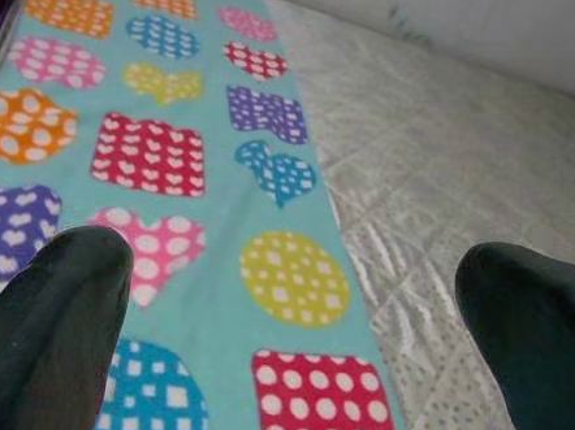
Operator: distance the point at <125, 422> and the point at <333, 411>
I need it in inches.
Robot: Around 7.3 in.
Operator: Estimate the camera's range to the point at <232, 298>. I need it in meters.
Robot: Around 0.520 m.
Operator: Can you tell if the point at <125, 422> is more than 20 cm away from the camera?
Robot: Yes.
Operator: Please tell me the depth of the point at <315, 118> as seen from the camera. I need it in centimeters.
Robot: Around 89.2 cm.
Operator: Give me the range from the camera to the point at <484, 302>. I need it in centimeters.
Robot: Around 9.4 cm.
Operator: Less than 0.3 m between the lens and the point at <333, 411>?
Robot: No.
